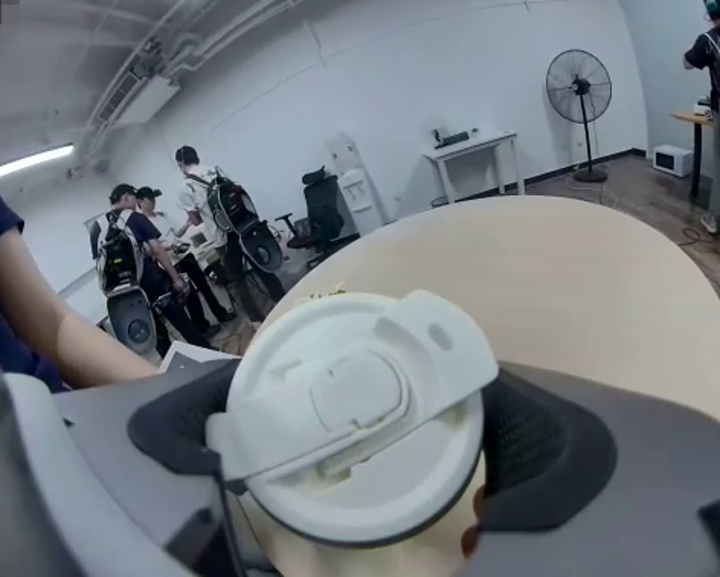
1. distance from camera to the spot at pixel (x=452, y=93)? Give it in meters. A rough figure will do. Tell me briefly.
The estimated depth of the spot at pixel (x=452, y=93) from the camera is 1.7 meters.
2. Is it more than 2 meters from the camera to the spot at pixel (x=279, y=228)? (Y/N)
Y
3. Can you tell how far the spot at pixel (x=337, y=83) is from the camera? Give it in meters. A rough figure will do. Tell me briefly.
Looking through the camera, the spot at pixel (x=337, y=83) is about 1.8 meters away.
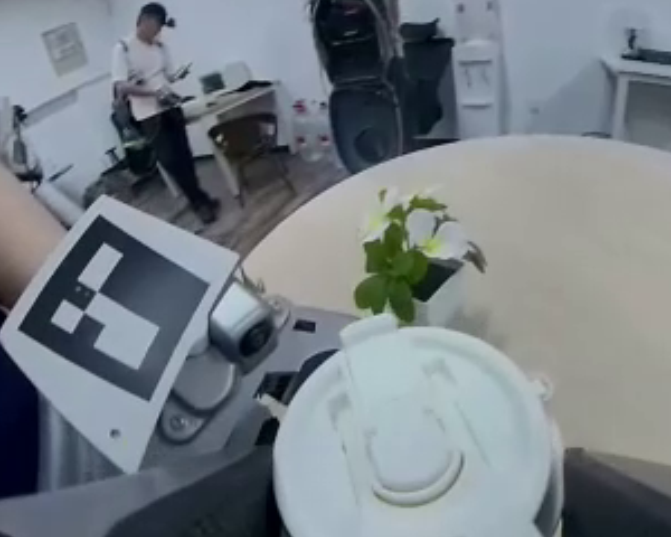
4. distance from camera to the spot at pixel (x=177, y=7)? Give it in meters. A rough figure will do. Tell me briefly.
The estimated depth of the spot at pixel (x=177, y=7) from the camera is 2.8 meters.
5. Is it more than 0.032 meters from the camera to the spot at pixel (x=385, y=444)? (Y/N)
Y
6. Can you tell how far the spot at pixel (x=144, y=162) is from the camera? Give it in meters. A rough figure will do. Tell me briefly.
Looking through the camera, the spot at pixel (x=144, y=162) is about 3.4 meters away.
